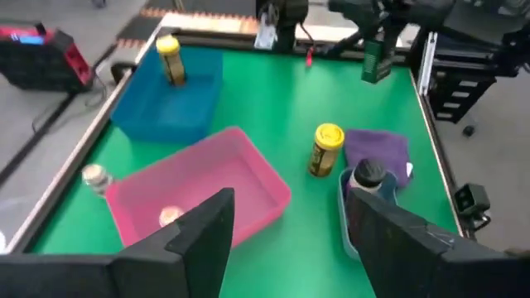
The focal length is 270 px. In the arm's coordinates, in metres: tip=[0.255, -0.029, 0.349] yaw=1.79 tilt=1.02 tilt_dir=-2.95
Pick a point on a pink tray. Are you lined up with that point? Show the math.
Pink tray: at (221, 162)
Where the gripper would land if it went straight down: below the image
Offset right in the image ≈ -0.088 m
Offset up in the image ≈ 0.270 m
Image right, in the arm's axes = (cos(yaw), sin(yaw)) = (cos(1.79), sin(1.79)) = (-0.217, 0.976)
Image up, in the arm's axes = (-sin(yaw), cos(yaw)) = (-0.976, -0.217)
Move = offset right * image right + offset up * image up = -0.088 * (-0.217, 0.976) + 0.270 * (-0.976, -0.217) = (-0.244, -0.144) m
New position = tip + move = (0.255, -0.029) + (-0.244, -0.144) = (0.011, -0.173) m
Length of the move = sqrt((-0.244)^2 + (-0.144)^2) = 0.283 m
Lined up (within 0.02 m)? 0.283 >= 0.02, so no
